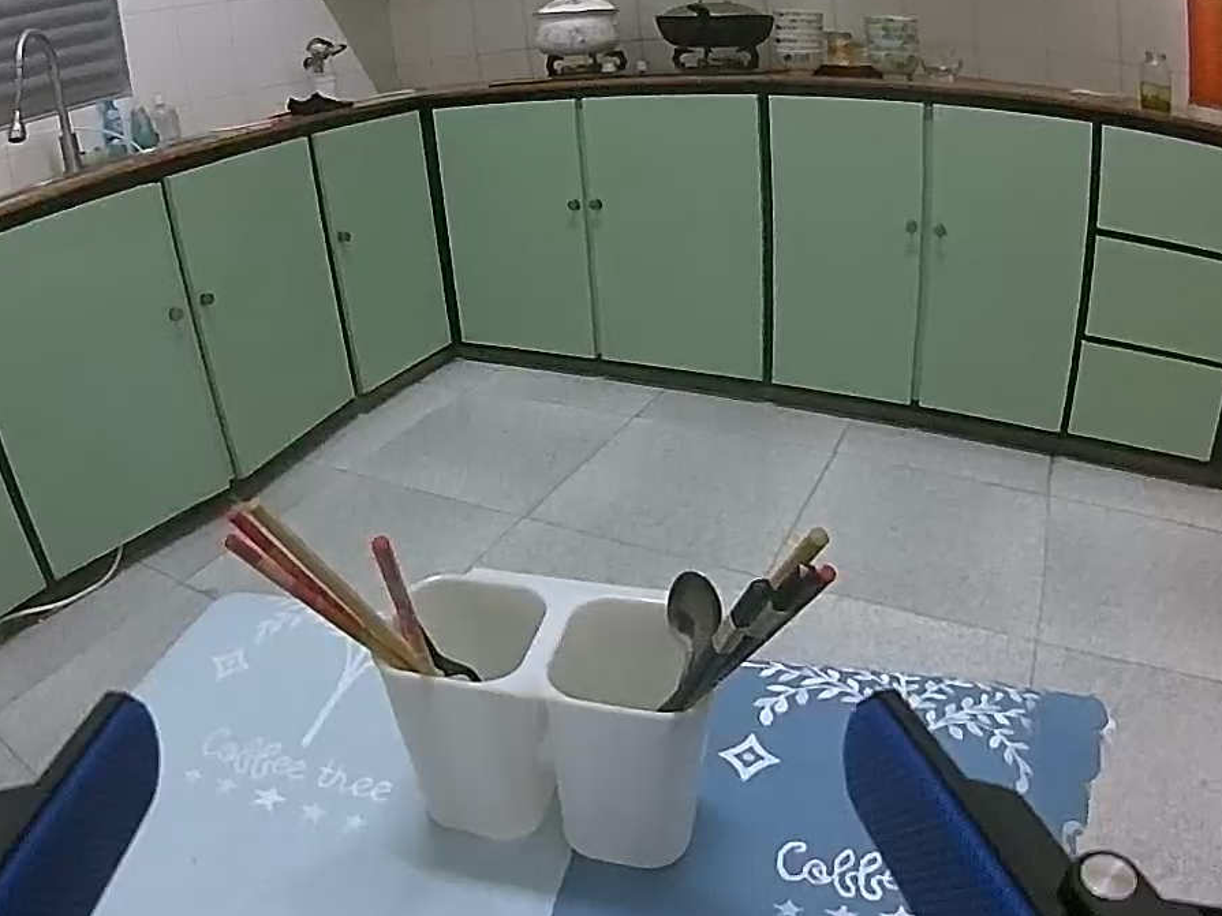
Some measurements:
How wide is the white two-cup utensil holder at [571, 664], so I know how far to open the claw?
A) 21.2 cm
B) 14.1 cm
B)
